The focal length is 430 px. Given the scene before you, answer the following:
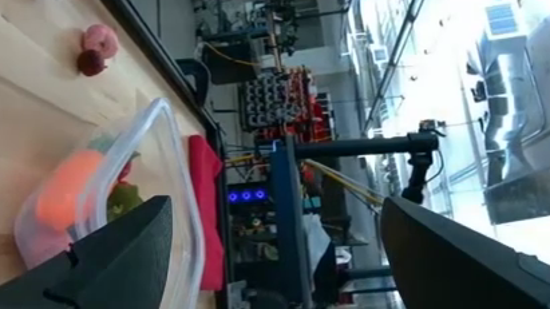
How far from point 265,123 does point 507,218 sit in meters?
2.246

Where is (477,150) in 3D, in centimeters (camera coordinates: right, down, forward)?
(180.9, -4.0, 405.3)

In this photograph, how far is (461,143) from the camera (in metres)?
4.197

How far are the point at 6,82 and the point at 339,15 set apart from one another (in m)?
4.716

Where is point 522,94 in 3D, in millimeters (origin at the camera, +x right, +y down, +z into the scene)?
(2014, -496, 3682)

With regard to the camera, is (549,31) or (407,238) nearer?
(407,238)

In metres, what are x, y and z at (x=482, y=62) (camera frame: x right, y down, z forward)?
(1.789, -0.805, 3.875)

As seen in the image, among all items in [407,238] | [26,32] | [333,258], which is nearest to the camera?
[407,238]

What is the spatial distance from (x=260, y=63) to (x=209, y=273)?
423.4 centimetres

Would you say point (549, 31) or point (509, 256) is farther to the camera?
point (549, 31)

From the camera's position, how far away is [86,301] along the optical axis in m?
0.060

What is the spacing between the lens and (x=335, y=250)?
56.05 inches

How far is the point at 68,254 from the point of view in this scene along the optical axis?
0.072 m

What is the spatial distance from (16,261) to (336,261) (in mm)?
1250

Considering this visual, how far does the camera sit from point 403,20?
4.488m

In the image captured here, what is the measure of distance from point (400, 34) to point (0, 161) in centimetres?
465.5

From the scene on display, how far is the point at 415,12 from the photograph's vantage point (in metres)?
4.428

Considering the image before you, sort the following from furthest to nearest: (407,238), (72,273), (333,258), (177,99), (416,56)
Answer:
(416,56), (333,258), (177,99), (407,238), (72,273)

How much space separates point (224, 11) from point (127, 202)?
4411mm

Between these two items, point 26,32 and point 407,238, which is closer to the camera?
point 407,238

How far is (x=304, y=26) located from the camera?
4678 mm

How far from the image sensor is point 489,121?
12.672 ft

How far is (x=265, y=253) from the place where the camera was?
1053mm
